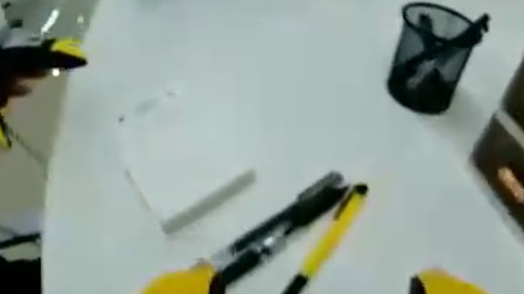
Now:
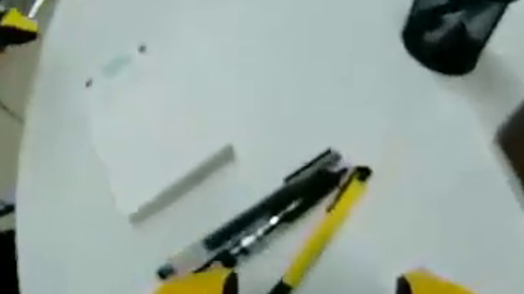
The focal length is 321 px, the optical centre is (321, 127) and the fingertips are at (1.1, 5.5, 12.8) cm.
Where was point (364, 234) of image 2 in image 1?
[365, 236]
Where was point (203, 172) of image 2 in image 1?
[228, 191]
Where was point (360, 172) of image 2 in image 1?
[358, 189]
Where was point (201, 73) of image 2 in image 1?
[220, 114]
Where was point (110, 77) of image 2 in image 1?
[142, 115]
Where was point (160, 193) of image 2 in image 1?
[191, 207]
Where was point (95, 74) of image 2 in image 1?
[127, 112]
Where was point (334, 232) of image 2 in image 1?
[341, 236]
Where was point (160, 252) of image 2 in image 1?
[191, 255]
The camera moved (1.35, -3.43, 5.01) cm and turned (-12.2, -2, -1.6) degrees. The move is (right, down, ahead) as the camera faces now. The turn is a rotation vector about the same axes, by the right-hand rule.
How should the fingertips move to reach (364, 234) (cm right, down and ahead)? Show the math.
In image 1: (365, 236)
Lens distortion: small
Without the rotation = (365, 236) rotated by (12.2, 2, 1.6) degrees = (372, 166)
Disparity in y = 166 − 234 = -68 px
Pixels from centre = 166 − 127 = 39 px
Depth = (focal length × move down − pixels from centre × move ahead) ÷ disparity = (321 × (-3.43) − 39 × 5.01) ÷ (-68) = (-1101.03 − 195.39) ÷ (-68) = -1296.42 ÷ (-68) = 19.1 cm
Right of the camera ≈ 2.7 cm
Down from the camera ≈ 6.7 cm
Offset = (right, down, depth) − fingertips = (2.7, 6.7, 19.1) − (1.1, 5.5, 12.8) = (1.6, 1.2, 6.3) cm
Between the fingers? no
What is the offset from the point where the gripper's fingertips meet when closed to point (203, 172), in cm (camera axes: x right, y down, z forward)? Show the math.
In image 1: (228, 191)
Lens distortion: small
Without the rotation = (228, 191) rotated by (12.2, 2, 1.6) degrees = (241, 119)
Disparity in y = 119 − 172 = -53 px
Pixels from centre = 119 − 127 = -8 px
Depth = (focal length × move down − pixels from centre × move ahead) ÷ disparity = (321 × (-3.43) − (-8) × 5.01) ÷ (-53) = (-1101.03 − (-40.08)) ÷ (-53) = -1060.95 ÷ (-53) = 20.0 cm
Right of the camera ≈ -7.8 cm
Down from the camera ≈ 3.0 cm
Offset = (right, down, depth) − fingertips = (-7.8, 3.0, 20.0) − (1.1, 5.5, 12.8) = (-8.9, -2.5, 7.2) cm
Between the fingers? no
